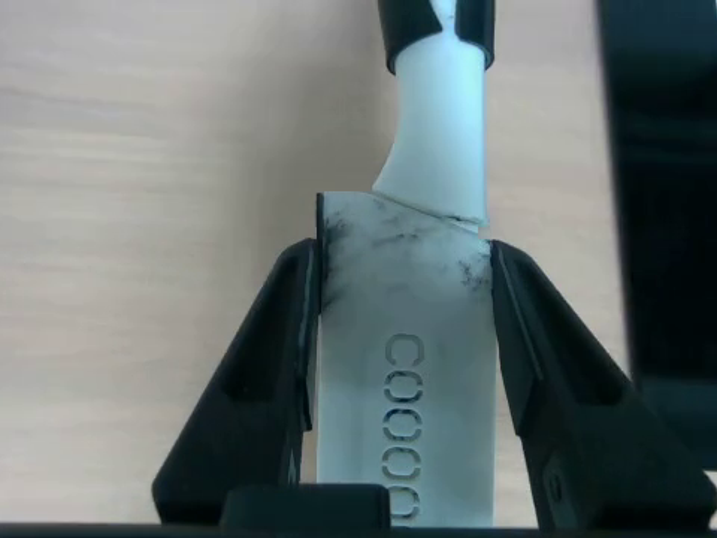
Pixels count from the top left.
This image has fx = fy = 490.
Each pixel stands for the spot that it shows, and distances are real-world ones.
Input: Between point (75, 449) and point (48, 490), what's the distance? No need to be exact.
Output: 21 millimeters.
Input: Point (73, 516) from point (141, 467), distance? No need to be exact.
Output: 33 millimeters.
Input: camera to point (14, 486) distance pls
No need to be exact.
Output: 230 millimeters.
Input: What distance separates point (75, 449) from the camera? No need to be exact.
Output: 234 millimeters.
